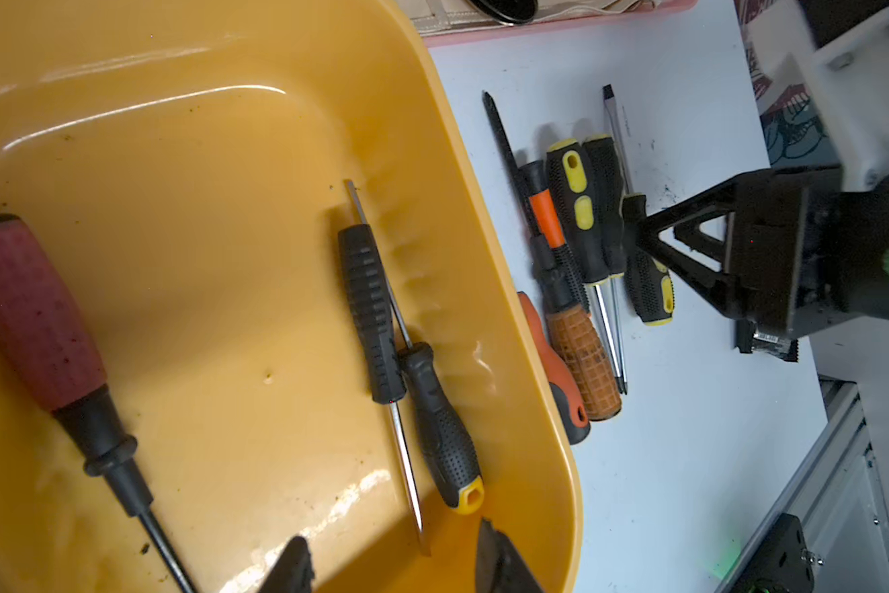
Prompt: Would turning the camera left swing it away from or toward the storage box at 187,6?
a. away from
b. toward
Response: b

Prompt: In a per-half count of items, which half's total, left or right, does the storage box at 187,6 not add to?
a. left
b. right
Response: b

